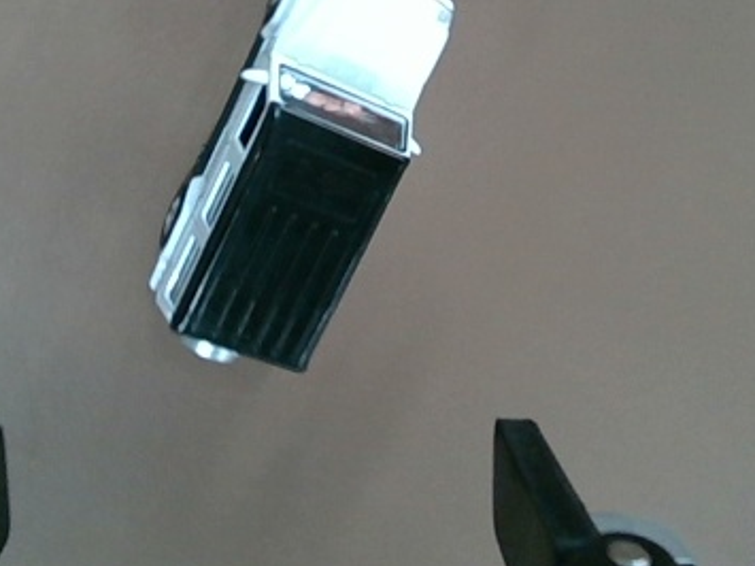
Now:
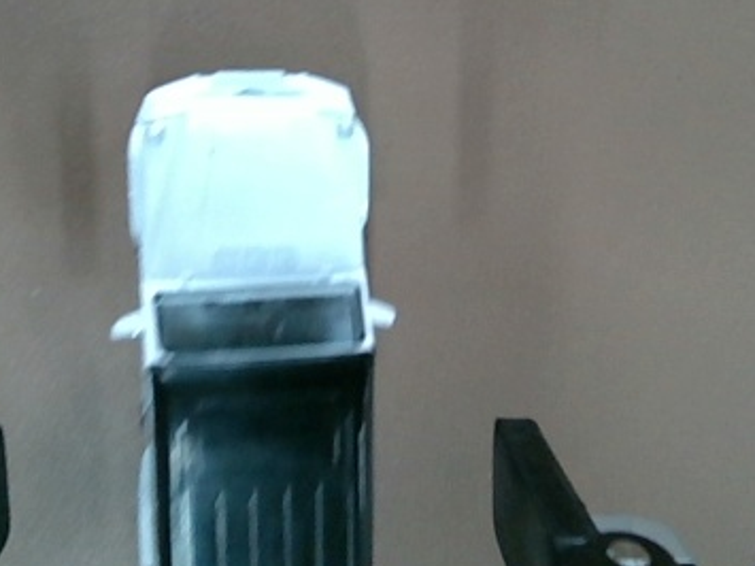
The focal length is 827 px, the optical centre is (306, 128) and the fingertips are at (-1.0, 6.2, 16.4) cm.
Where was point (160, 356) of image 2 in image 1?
[279, 99]
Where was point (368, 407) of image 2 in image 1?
[387, 199]
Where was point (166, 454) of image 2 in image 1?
[257, 158]
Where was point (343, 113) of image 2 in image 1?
[447, 6]
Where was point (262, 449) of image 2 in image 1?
[314, 189]
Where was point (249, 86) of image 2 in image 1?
out of view
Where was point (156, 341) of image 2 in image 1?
[277, 91]
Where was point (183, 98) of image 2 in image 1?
out of view
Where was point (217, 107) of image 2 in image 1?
out of view
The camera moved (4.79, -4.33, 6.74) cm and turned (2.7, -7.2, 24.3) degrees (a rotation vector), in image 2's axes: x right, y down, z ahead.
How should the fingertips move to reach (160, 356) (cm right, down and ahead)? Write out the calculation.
Match in image 1: (279, 99)
Lens distortion: small
Without the rotation = (279, 99) rotated by (-2.7, 7.2, -24.3) degrees = (379, 129)
Shift in y = 129 − 356 = -227 px
Pixels from centre = 129 − 128 = 1 px
Depth = (focal length × move down − pixels from centre × move ahead) ÷ shift = (827 × (-4.33) − 1 × 6.74) ÷ (-227) = (-3580.91 − 6.74) ÷ (-227) = -3587.65 ÷ (-227) = 15.8 cm
Right of the camera = (x − centre x) × depth ÷ focal length = (160 − 306) × 15.8 ÷ 827 = -2.8 cm
Down from the camera = (y − centre y) × depth ÷ focal length = (356 − 128) × 15.8 ÷ 827 = 4.4 cm
From the fingertips = (right, down, depth) − fingertips = (-2.8, 4.4, 15.8) − (-1.0, 6.2, 16.4) = (-1.8, -1.8, -0.6) cm
Would closing now pinch that exact spot? no
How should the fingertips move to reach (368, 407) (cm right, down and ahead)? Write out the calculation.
Match in image 1: (387, 199)
Lens distortion: small
Without the rotation = (387, 199) rotated by (-2.7, 7.2, -24.3) degrees = (522, 176)
Shift in y = 176 − 407 = -231 px
Pixels from centre = 176 − 128 = 48 px
Depth = (focal length × move down − pixels from centre × move ahead) ÷ shift = (827 × (-4.33) − 48 × 6.74) ÷ (-231) = (-3580.91 − 323.52) ÷ (-231) = -3904.43 ÷ (-231) = 16.9 cm
Right of the camera = (x − centre x) × depth ÷ focal length = (368 − 306) × 16.9 ÷ 827 = 1.3 cm
Down from the camera = (y − centre y) × depth ÷ focal length = (407 − 128) × 16.9 ÷ 827 = 5.7 cm
From the fingertips = (right, down, depth) − fingertips = (1.3, 5.7, 16.9) − (-1.0, 6.2, 16.4) = (2.3, -0.5, 0.5) cm
Would closing now pinch that exact spot? maybe
